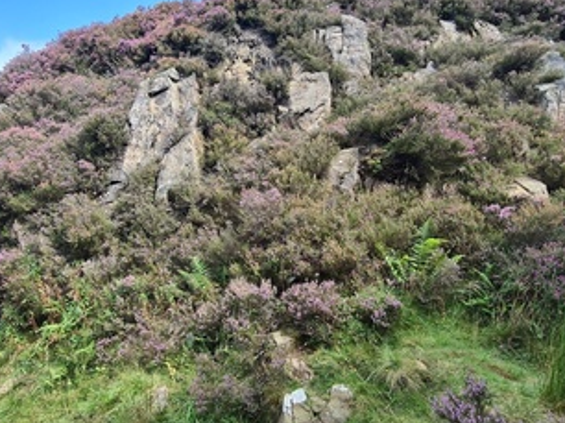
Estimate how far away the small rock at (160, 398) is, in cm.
480.1
